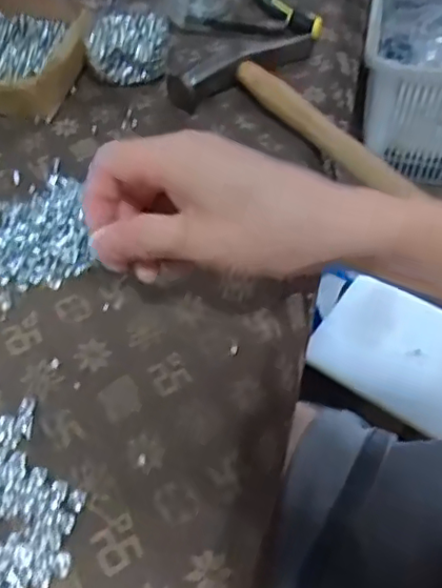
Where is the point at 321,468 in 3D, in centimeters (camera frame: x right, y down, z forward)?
(7.2, 12.4, 44.5)

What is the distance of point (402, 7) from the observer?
5.242 feet

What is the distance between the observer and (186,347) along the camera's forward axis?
1.198ft

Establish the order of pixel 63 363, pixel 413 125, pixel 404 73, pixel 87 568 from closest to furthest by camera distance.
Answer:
pixel 87 568 < pixel 63 363 < pixel 404 73 < pixel 413 125

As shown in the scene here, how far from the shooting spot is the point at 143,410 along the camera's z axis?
34.2 cm

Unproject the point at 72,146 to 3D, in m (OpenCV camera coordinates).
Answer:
(-0.115, -0.114, 0.472)

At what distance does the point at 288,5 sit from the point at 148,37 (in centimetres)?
14.2

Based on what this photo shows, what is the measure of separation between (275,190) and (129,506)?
17.2 centimetres

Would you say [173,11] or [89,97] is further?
[173,11]

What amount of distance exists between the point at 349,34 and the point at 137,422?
1.434ft

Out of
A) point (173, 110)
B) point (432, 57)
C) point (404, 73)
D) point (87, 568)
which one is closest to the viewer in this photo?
point (87, 568)

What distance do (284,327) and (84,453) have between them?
138mm

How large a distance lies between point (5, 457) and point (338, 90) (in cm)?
39.0

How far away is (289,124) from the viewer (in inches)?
18.61

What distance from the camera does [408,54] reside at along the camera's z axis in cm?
163.0

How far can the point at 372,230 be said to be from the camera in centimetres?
30.1

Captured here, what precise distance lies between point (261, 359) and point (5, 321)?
15.7 cm

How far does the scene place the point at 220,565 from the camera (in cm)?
29.3

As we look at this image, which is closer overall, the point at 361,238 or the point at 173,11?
the point at 361,238

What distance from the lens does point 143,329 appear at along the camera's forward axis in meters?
0.373

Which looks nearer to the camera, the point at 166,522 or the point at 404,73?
the point at 166,522

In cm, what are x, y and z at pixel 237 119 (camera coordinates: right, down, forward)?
(1.3, -14.1, 49.2)

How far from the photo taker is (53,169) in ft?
1.478
